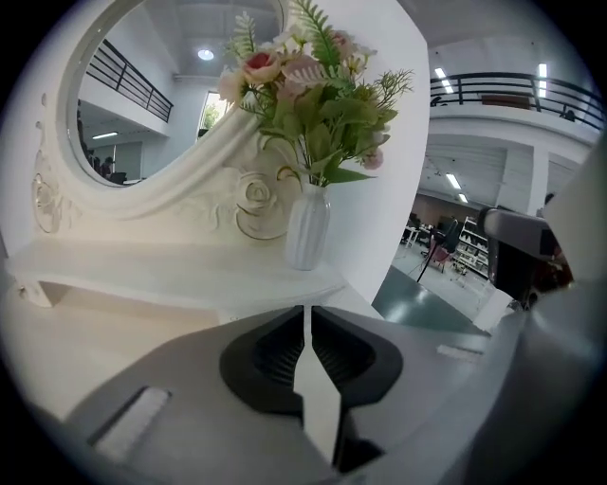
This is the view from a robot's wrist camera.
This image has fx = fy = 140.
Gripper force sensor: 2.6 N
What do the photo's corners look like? Dark, with fisheye vignetting
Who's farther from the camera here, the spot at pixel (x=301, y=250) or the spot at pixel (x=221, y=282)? Probably the spot at pixel (x=301, y=250).
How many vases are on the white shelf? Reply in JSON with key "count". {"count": 1}
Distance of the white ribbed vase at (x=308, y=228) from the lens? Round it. The depth is 8 inches.
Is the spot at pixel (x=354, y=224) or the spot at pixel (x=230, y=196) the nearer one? The spot at pixel (x=230, y=196) is closer to the camera.
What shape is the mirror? Round or oval
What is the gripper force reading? 2.6 N
